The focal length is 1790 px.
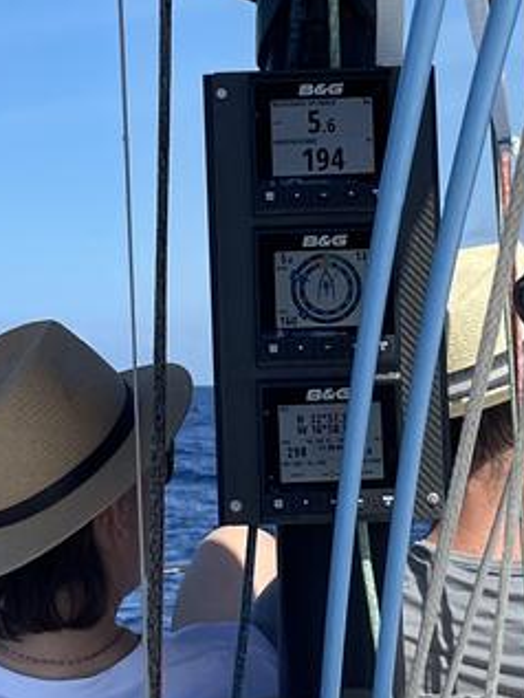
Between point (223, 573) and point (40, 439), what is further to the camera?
point (223, 573)

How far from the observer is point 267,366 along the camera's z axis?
2203 millimetres

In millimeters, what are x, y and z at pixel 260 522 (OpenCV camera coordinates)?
(-1, 216, 2241)

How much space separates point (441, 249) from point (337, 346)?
0.59 meters

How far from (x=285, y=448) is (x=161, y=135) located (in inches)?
17.4

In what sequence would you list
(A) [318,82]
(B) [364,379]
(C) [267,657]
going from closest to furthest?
1. (B) [364,379]
2. (A) [318,82]
3. (C) [267,657]

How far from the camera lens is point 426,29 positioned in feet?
5.11

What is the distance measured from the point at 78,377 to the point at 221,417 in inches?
13.5

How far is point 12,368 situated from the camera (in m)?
2.45

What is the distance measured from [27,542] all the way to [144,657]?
0.72 feet

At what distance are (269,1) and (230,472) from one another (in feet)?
2.15

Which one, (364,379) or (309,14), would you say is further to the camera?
(309,14)

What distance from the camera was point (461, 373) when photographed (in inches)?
108

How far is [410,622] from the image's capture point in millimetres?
2528

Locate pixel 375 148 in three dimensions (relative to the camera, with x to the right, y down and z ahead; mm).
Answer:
(140, -247, 2200)

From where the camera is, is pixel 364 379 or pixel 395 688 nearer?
pixel 364 379

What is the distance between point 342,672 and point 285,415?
0.33 m

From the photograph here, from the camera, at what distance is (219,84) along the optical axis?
2172mm

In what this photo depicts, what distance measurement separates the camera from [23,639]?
2435 millimetres

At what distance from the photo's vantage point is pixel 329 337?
2.21 meters

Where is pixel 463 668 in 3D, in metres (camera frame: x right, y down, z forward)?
(0.28, 0.44, 2.49)

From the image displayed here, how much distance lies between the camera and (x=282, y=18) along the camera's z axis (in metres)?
2.37

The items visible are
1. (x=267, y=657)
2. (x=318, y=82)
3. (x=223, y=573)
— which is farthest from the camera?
(x=223, y=573)
